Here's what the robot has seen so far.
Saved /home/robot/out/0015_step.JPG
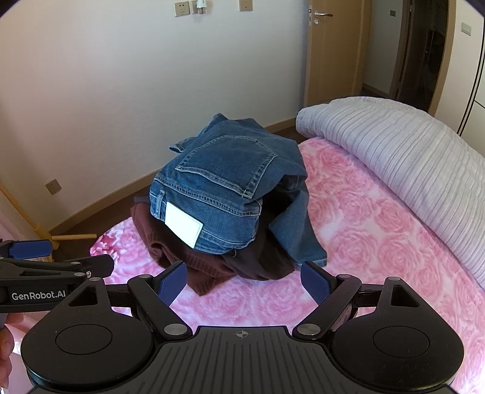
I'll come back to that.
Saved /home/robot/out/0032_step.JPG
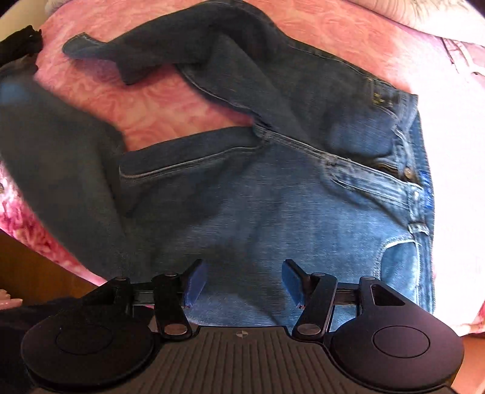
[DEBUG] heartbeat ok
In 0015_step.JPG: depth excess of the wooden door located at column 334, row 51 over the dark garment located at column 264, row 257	79.3 cm.
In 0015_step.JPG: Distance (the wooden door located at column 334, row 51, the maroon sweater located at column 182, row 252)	160.9 cm.
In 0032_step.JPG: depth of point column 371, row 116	27.8 cm.
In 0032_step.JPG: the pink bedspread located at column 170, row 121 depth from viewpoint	27.2 cm.
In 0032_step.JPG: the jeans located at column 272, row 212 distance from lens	24.2 cm.
